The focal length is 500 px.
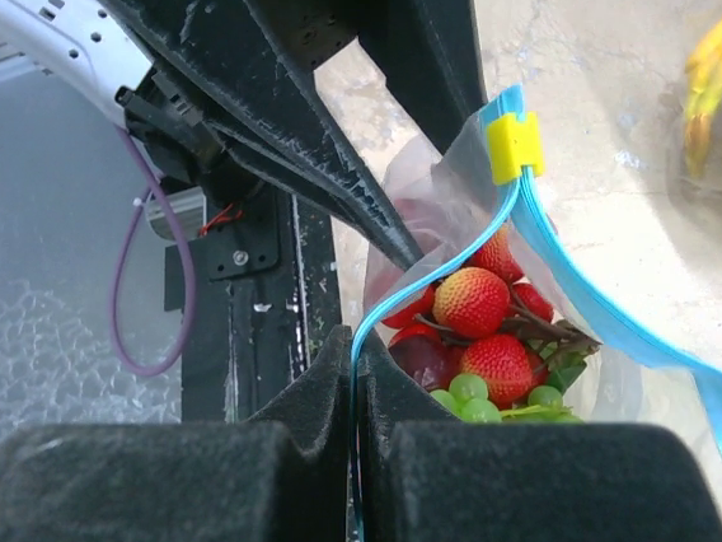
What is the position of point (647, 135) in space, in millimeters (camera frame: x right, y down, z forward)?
(228, -108, 397)

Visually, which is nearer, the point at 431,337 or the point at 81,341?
the point at 431,337

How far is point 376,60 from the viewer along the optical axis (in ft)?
0.524

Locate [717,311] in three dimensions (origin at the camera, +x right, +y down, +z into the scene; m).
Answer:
(0.244, 0.027, 0.339)

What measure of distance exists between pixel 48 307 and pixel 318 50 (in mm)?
455

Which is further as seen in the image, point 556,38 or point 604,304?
point 556,38

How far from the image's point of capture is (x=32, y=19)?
31.8 centimetres

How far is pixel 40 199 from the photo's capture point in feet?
1.799

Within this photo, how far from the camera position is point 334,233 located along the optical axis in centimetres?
44.3

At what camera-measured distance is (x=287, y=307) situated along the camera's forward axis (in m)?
0.425

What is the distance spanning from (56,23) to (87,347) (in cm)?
27.6

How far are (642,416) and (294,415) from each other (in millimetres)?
326

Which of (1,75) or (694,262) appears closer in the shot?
(694,262)

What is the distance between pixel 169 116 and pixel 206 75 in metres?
0.276

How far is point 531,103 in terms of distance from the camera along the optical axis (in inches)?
17.15

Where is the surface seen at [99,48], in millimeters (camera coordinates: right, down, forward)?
(-174, -148, 330)

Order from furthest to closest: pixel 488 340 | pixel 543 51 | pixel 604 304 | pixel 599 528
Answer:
pixel 543 51, pixel 488 340, pixel 604 304, pixel 599 528

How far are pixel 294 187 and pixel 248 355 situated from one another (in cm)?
28.5

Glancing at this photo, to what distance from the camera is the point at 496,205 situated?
0.120 meters

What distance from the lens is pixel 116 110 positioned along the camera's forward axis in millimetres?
343

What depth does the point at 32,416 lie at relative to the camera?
17.65 inches

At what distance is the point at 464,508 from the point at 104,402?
0.476m

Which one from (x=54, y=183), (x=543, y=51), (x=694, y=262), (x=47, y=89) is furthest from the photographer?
(x=47, y=89)
